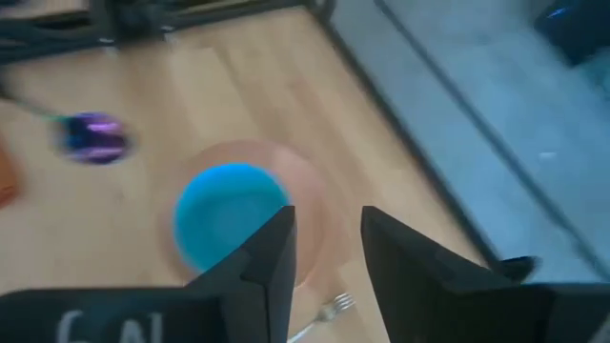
Check the distance from my fingertips to the teal bowl seen at x=233, y=195.
(A) 683 millimetres (B) 1253 millimetres (C) 373 millimetres

(C) 373 millimetres

